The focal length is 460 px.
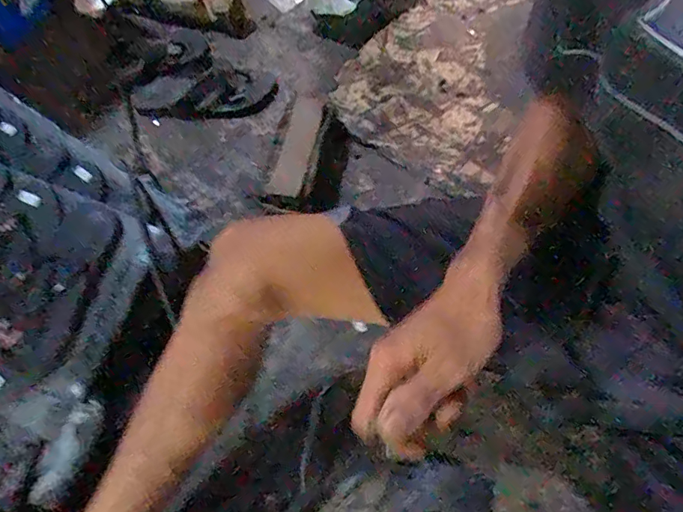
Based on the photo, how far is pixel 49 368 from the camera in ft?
1.707

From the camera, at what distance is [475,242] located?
358mm

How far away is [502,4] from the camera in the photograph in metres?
0.897

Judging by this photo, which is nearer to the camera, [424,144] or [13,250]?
[13,250]

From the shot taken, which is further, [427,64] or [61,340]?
[427,64]

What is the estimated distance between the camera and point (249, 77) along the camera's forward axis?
0.870m

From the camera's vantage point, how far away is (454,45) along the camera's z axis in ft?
2.848

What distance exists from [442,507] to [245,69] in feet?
2.602

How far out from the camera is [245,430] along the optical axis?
22.13 inches

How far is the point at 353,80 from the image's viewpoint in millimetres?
811

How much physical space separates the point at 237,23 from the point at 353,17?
0.239 meters

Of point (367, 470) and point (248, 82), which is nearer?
point (367, 470)

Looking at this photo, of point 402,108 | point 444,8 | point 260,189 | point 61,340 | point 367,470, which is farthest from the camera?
point 444,8

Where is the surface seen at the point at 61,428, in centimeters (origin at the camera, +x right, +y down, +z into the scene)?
(-32.1, 19.8, 52.8)

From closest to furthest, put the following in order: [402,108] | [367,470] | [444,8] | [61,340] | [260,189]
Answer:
[61,340], [367,470], [260,189], [402,108], [444,8]

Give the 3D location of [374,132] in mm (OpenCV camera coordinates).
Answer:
(56, -210, 786)

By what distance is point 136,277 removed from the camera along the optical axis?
21.91 inches

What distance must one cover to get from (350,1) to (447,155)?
345 millimetres

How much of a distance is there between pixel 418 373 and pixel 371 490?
337mm

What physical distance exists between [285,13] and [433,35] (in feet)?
1.026

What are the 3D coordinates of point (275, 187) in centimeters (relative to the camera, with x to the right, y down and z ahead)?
(-10.2, -10.7, 71.8)

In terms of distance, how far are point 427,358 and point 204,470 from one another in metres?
0.359

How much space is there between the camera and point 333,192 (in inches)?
29.24
